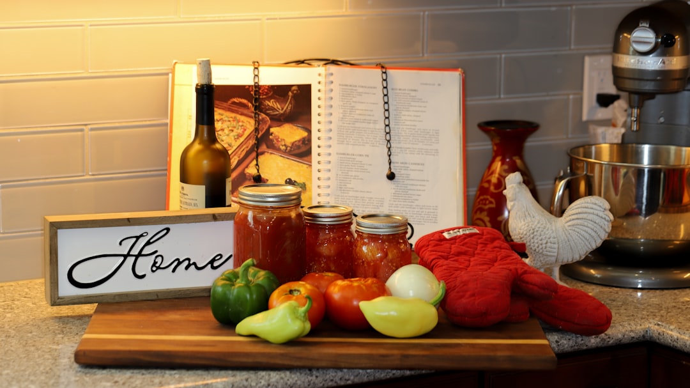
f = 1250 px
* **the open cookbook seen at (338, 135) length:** 0.46 m.
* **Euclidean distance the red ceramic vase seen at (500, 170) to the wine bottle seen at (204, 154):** 0.50 m.
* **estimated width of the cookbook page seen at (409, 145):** 0.23 m.
